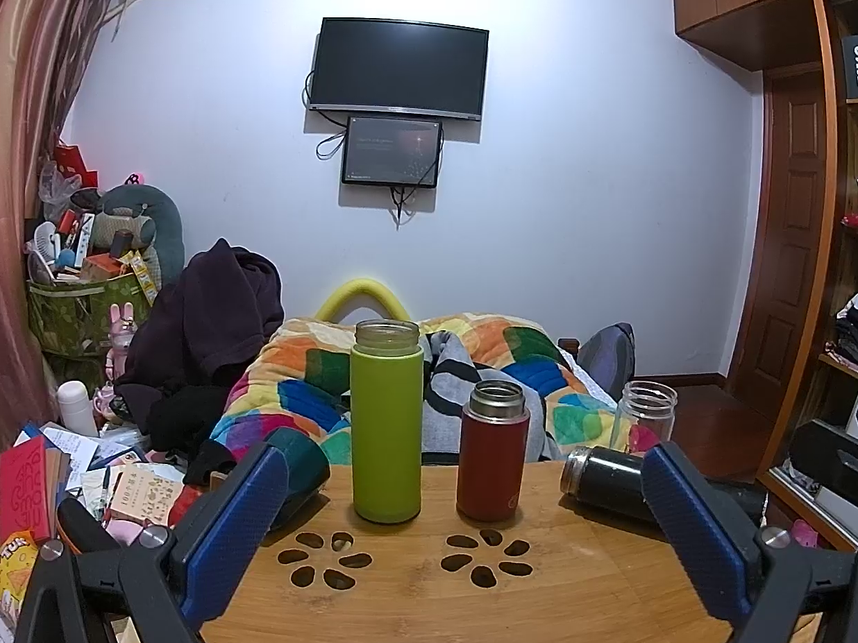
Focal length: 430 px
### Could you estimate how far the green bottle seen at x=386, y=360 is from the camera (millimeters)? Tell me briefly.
The estimated depth of the green bottle seen at x=386, y=360 from the camera is 334 mm.

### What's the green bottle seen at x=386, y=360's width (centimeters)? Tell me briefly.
The estimated width of the green bottle seen at x=386, y=360 is 6.0 cm.

